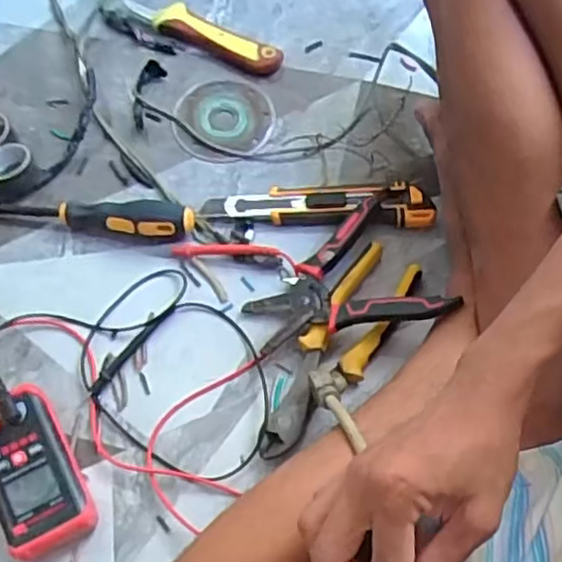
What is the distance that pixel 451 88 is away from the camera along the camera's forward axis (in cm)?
49.3

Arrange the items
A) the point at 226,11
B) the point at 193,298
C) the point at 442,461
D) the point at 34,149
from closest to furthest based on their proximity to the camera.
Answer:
the point at 442,461 < the point at 193,298 < the point at 34,149 < the point at 226,11

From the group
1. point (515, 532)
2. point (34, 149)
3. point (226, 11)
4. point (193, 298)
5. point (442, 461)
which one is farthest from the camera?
point (226, 11)

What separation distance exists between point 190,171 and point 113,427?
24.1 centimetres

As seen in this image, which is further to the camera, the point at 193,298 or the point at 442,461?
the point at 193,298

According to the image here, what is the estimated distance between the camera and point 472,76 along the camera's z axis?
0.460m

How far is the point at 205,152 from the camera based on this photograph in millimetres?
638

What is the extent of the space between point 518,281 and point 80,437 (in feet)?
1.148

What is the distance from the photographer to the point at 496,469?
1.041 ft

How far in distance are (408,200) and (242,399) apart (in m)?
0.224

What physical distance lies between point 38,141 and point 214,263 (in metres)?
0.201

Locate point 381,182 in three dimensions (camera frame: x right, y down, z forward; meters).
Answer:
(0.091, -0.086, 0.609)

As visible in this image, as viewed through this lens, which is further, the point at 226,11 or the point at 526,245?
the point at 226,11

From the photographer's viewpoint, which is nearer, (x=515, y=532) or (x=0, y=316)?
(x=515, y=532)

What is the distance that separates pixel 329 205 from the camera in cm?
59.2

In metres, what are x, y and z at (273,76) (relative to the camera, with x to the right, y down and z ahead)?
(-0.004, -0.189, 0.667)

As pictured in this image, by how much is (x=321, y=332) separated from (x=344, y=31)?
335mm

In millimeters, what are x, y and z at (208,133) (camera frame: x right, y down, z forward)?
(-63, -131, 642)

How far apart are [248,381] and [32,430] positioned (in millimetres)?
160

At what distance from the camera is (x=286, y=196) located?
596 millimetres

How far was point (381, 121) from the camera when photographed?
2.137 feet

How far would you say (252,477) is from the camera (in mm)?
492

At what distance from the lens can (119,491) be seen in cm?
50.7
